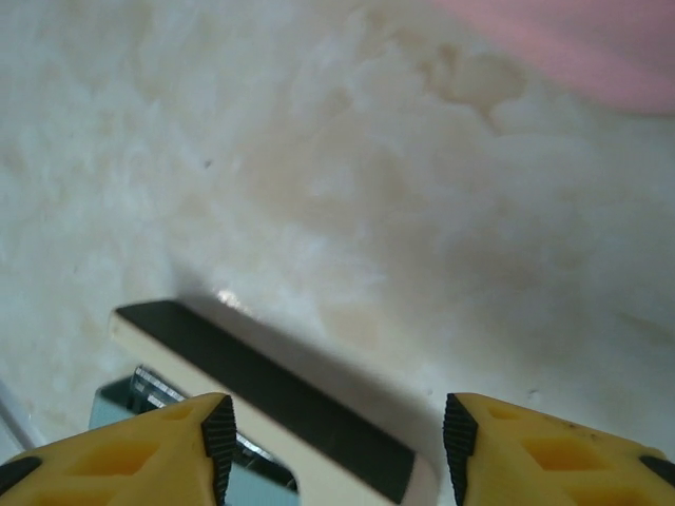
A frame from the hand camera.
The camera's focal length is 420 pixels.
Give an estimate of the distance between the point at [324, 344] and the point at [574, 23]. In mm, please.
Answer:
163 mm
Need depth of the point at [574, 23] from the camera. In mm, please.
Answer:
158 mm
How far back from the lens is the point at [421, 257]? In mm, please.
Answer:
173 mm
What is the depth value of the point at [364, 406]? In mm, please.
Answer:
177 mm
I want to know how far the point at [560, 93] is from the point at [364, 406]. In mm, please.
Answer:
149 mm
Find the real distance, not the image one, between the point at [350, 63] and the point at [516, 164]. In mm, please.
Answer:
84 mm
